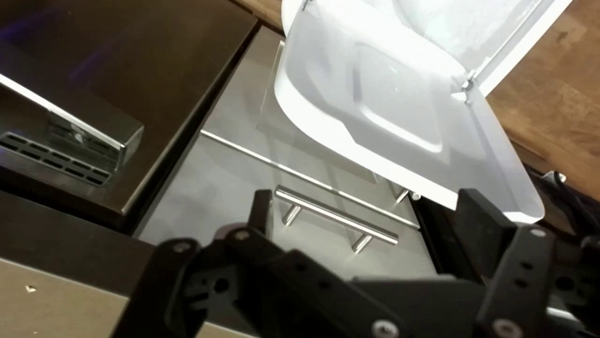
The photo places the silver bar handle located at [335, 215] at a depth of 31 cm.
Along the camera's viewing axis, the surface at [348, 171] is 47 cm out.
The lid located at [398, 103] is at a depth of 37 cm.
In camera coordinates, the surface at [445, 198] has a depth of 27 cm.
